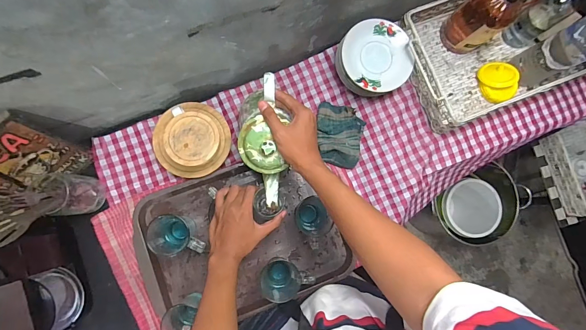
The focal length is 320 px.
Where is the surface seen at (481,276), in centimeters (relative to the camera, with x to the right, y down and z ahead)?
(89.6, 52.7, 150.4)

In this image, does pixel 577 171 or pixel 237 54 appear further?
pixel 577 171

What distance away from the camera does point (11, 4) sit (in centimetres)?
32.0

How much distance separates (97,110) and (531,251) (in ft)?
6.149

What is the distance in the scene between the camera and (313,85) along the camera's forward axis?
28.37 inches

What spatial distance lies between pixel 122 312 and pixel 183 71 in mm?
496

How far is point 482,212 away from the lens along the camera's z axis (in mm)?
1282

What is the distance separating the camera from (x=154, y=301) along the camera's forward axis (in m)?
0.641

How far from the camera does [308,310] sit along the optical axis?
1.597ft

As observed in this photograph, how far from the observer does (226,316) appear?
420 mm

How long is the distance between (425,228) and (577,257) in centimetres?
76.0

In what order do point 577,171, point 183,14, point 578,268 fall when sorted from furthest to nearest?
point 578,268 > point 577,171 > point 183,14

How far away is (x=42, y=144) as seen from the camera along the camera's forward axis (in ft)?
1.831

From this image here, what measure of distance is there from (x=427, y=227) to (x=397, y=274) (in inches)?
49.22

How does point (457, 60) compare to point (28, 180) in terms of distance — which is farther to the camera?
point (457, 60)

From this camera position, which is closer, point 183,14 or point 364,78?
point 183,14

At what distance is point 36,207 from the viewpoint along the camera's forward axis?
52.9cm

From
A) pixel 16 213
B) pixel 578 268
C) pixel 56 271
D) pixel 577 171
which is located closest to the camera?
pixel 16 213

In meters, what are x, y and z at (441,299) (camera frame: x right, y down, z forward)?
(0.143, 0.129, 0.304)

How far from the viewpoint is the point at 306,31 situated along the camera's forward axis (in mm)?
622

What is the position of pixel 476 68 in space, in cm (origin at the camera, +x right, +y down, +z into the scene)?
(42.0, -22.1, 72.6)

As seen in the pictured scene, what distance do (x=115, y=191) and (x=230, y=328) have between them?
1.382 feet

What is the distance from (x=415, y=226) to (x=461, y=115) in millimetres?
906
